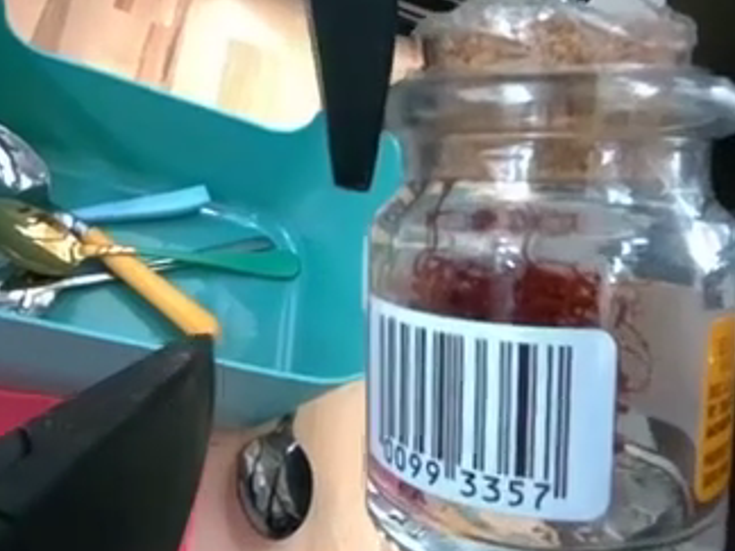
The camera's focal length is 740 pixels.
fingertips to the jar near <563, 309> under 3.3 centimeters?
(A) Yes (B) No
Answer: B
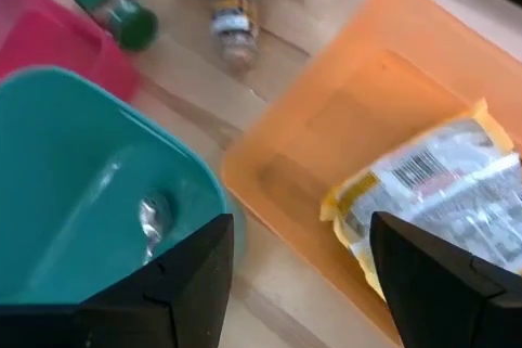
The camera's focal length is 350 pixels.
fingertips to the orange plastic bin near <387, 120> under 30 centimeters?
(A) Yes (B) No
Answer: A
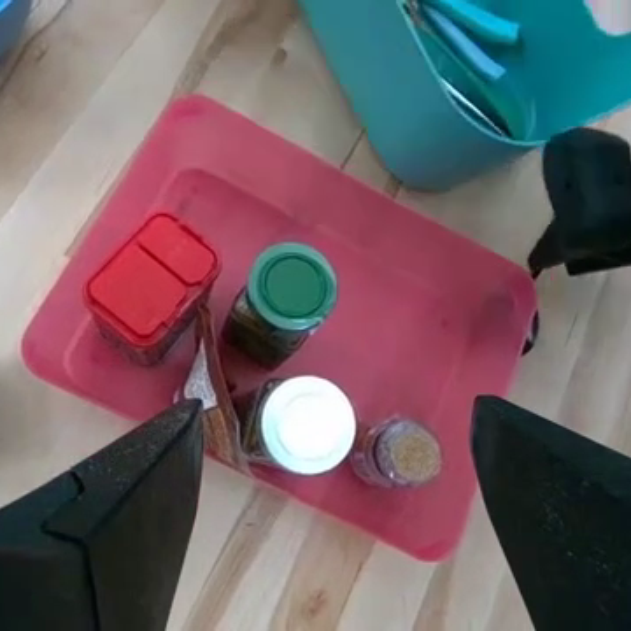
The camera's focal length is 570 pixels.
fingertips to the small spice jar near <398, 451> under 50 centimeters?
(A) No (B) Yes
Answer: B
